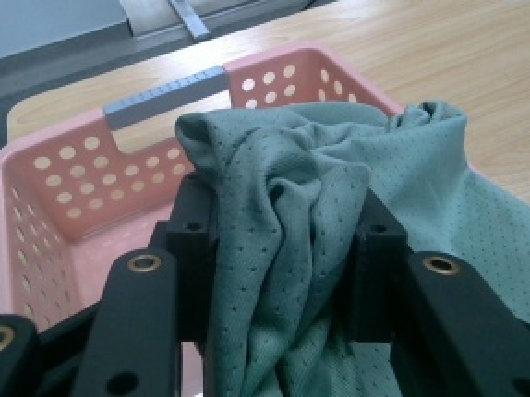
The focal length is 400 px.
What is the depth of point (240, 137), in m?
0.09
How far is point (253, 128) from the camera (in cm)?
9.4
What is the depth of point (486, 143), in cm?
29.9
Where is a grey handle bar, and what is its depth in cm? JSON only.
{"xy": [167, 108], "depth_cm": 24.7}
